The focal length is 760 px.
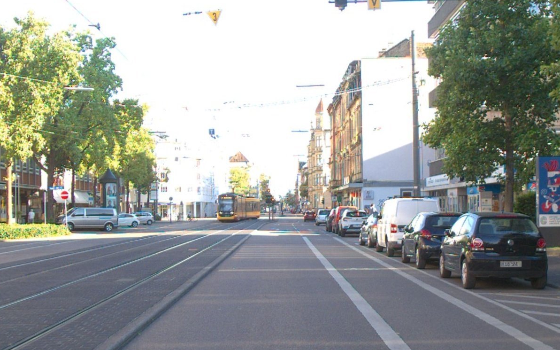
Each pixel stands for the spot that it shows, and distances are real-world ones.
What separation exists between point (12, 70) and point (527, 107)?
38.0 meters

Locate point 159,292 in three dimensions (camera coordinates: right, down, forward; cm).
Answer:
(-224, 209, 1414)

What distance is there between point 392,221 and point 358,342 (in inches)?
648

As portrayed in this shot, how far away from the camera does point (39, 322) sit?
10.8m

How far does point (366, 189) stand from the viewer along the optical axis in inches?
2960

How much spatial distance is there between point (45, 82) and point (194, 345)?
51.3 metres

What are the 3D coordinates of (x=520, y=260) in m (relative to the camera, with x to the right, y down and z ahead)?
(4.64, 1.58, 14.45)

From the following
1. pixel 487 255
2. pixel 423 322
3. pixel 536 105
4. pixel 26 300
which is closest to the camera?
pixel 423 322

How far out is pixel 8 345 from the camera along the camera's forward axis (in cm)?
912

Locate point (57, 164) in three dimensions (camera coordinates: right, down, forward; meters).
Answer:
(-19.55, -0.84, 67.24)

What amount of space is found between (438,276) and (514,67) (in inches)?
566

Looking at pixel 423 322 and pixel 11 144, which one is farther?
pixel 11 144

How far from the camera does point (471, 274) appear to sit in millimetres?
14765

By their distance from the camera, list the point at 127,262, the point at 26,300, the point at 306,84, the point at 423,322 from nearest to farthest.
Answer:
the point at 423,322
the point at 26,300
the point at 127,262
the point at 306,84

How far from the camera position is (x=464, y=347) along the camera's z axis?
874cm

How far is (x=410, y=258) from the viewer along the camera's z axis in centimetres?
2251

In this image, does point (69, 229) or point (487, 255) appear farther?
point (69, 229)

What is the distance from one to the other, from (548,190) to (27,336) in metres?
20.5

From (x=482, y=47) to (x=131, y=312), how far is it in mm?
22528

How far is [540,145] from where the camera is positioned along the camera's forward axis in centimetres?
2941

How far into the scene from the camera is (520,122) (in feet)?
109

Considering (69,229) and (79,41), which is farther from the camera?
(79,41)

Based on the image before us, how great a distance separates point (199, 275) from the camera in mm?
17467
